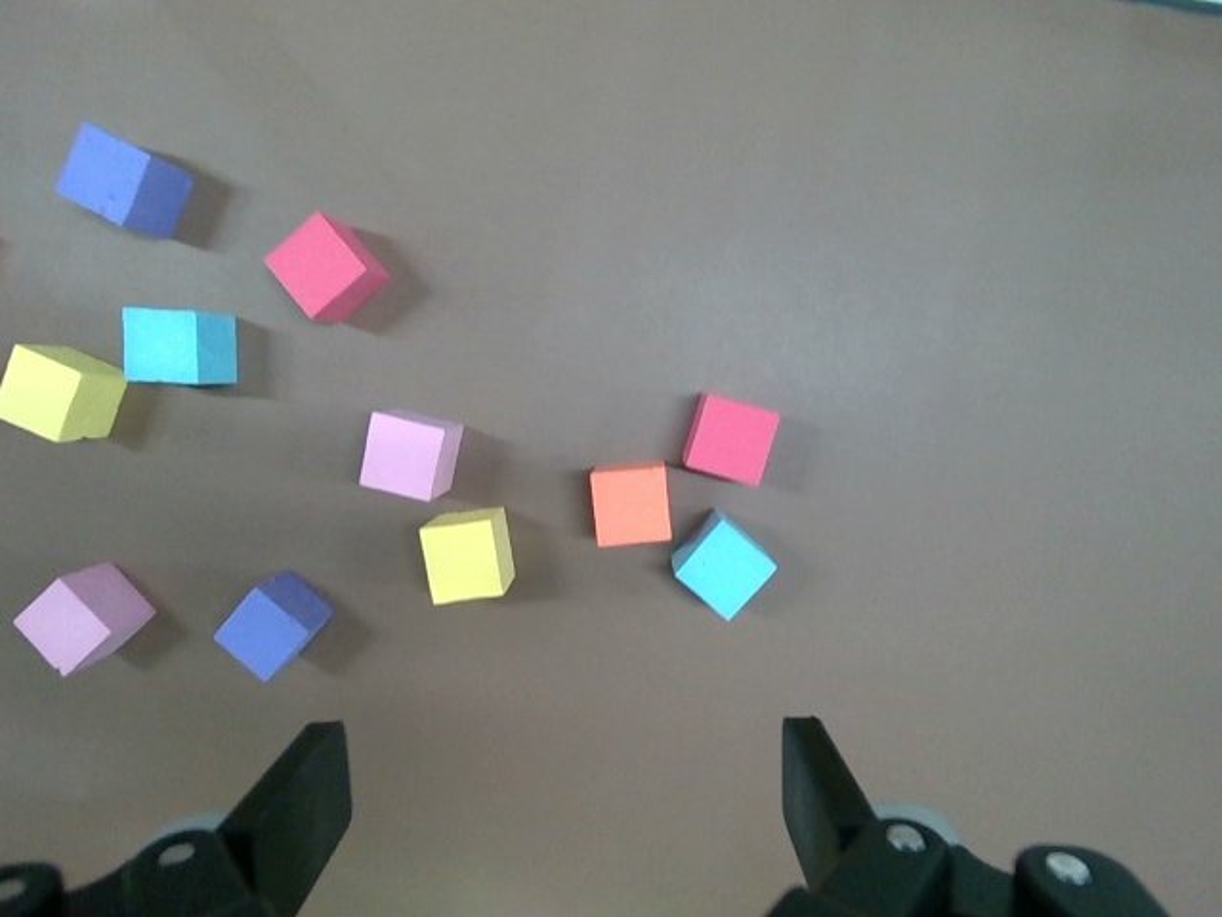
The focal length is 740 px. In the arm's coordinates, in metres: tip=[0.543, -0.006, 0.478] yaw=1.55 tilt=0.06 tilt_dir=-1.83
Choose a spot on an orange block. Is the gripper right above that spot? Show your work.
Orange block: at (631, 495)
Spot straight below the gripper: (628, 484)
Gap right in the picture ~ 0.001 m
Gap up in the picture ~ -0.009 m
Picture right, in the arm's axes = (cos(yaw), sin(yaw)) = (cos(1.55), sin(1.55)) = (0.021, 1.000)
Picture up, in the arm's axes = (-sin(yaw), cos(yaw)) = (-1.000, 0.021)
Move = gap right * picture right + gap up * picture up = 0.001 * (0.021, 1.000) + (-0.009) * (-1.000, 0.021) = (0.009, 0.001) m
Goal = tip + move = (0.543, -0.006) + (0.009, 0.001) = (0.552, -0.005) m
Distance to move = sqrt(0.009**2 + 0.001**2) = 0.009 m
Lined up (within 0.02 m)? 0.009 < 0.02, so yes
